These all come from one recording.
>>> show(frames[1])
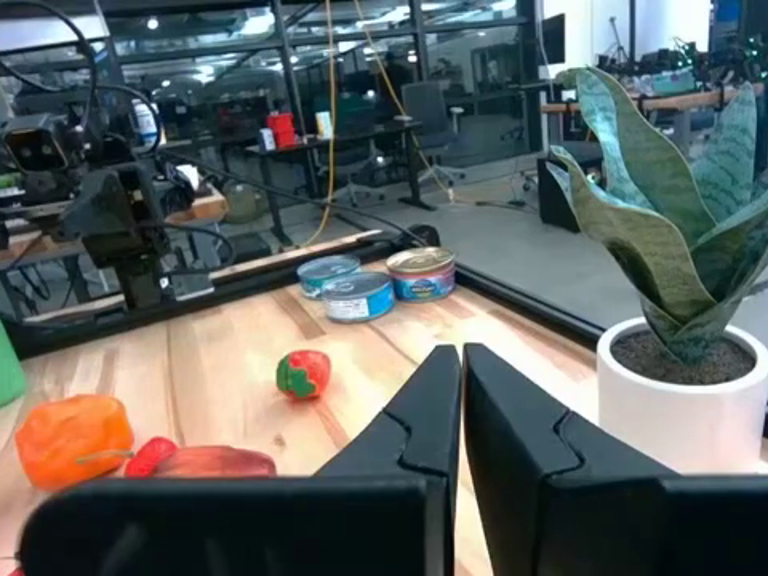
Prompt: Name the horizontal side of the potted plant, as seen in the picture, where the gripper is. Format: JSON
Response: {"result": "left"}

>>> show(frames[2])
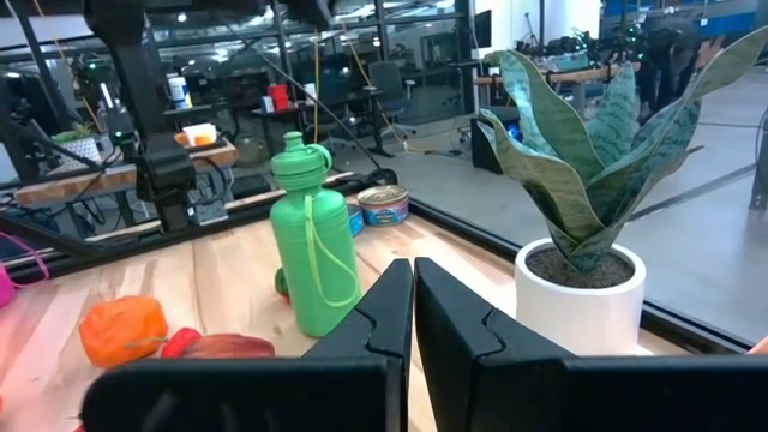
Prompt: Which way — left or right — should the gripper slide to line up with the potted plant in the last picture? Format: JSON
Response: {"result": "right"}

